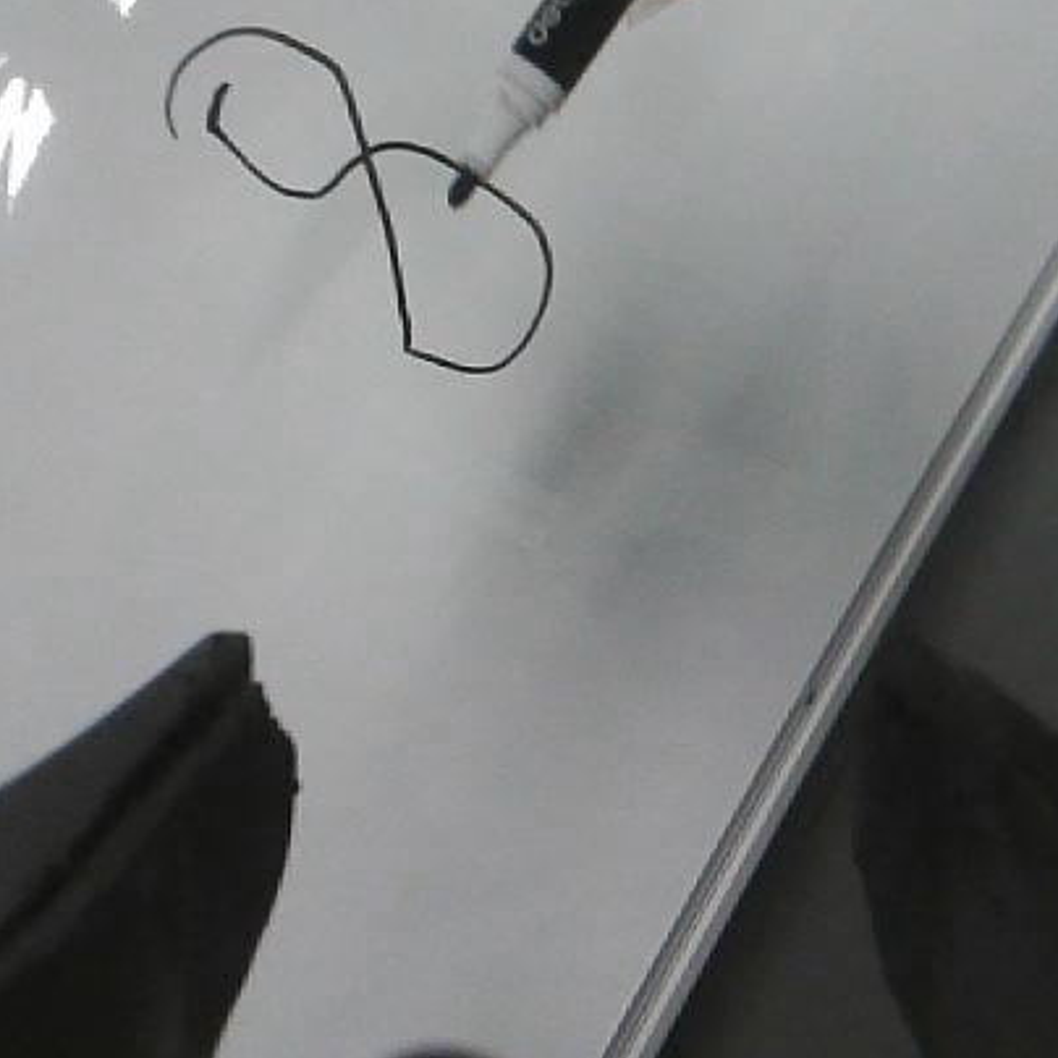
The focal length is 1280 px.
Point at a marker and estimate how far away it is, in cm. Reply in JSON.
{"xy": [585, 1], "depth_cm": 24.3}
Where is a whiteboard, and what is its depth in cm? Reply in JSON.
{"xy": [85, 407], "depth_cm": 33.4}
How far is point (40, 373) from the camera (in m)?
0.328
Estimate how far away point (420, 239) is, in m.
0.377
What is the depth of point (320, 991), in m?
0.368
